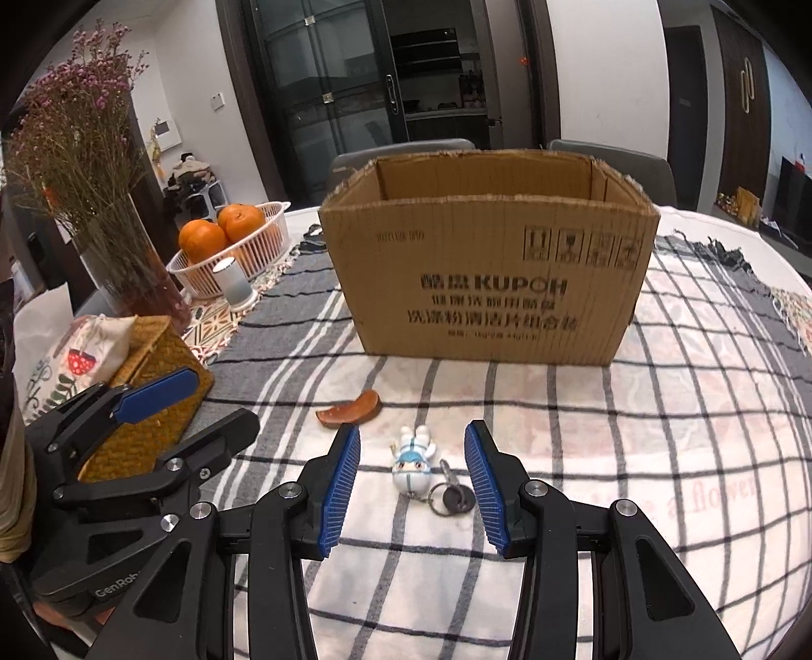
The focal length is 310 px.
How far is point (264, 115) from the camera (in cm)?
122.9
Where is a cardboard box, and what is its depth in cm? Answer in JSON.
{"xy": [461, 255], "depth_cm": 19.4}
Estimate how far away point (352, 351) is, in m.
0.31
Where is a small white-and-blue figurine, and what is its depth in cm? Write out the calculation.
Pixel: (412, 455)
Endpoints: (393, 457), (430, 463)
Size in pixels = sqrt((430 - 393)^2 + (463 - 457)^2) = 37 px
Real size ≈ 2.5 cm
Distance from the camera = focal length * real size / size in pixels = 310 * 2.5 / 37 = 20.9 cm
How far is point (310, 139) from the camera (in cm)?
135.5
